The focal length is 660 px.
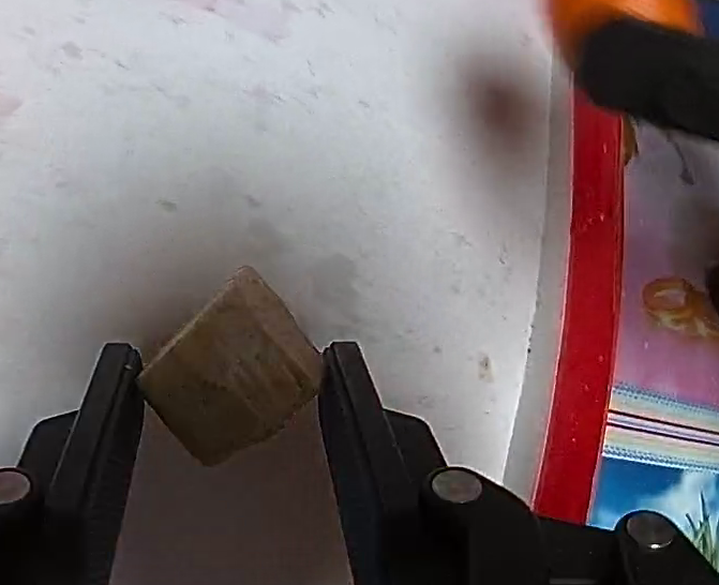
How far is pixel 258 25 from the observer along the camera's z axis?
17.7cm

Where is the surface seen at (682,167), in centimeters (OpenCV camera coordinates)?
(13.1, -4.4, 23.9)

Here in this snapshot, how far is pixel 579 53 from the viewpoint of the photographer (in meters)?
0.111

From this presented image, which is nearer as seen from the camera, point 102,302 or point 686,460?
point 102,302

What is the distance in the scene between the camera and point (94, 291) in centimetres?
14.1

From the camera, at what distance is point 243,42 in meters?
0.173

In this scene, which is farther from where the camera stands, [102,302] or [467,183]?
[467,183]

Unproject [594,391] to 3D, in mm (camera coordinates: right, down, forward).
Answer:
(59, 26, 157)

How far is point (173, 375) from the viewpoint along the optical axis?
0.336ft

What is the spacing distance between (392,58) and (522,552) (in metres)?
0.156

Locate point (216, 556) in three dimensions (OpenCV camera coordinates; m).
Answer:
(-0.029, 0.059, 0.136)

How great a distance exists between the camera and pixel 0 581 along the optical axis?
0.061 metres

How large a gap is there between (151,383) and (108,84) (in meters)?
0.091

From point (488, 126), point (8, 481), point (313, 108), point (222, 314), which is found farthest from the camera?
point (488, 126)

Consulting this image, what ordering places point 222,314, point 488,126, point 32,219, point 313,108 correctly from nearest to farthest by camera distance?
point 222,314
point 32,219
point 313,108
point 488,126

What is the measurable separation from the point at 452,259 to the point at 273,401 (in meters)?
0.088

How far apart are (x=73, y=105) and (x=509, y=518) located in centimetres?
13.8

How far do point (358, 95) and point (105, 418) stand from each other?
0.125 meters

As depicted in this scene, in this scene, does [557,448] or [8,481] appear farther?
[557,448]

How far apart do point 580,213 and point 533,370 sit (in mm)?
47

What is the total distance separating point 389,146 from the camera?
181 mm

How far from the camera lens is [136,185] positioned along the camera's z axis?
0.151 meters

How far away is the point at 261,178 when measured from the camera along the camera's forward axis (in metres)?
0.164
